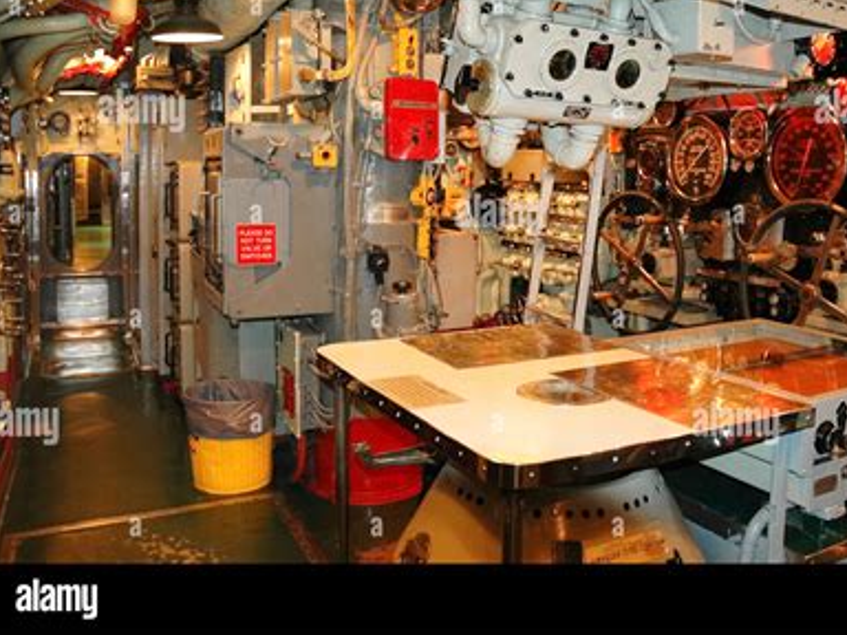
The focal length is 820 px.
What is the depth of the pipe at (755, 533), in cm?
238.5
